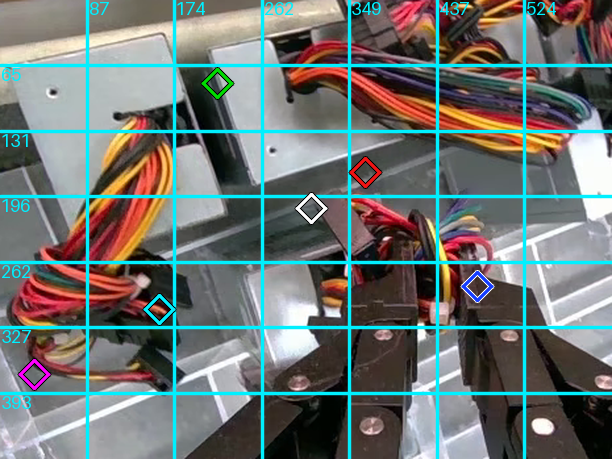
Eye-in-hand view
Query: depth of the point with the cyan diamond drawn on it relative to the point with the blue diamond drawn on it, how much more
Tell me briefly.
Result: Just about 0.132 m.
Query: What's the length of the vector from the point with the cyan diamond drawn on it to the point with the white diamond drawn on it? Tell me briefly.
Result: About 0.175 m.
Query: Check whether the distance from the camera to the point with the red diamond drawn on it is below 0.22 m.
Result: No
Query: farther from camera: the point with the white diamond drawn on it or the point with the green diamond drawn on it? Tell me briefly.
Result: The point with the white diamond drawn on it is farther.
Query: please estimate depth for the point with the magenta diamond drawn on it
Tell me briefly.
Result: Looks like 0.398 m.
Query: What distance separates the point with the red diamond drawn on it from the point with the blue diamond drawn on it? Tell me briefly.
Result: Approximately 0.303 m.
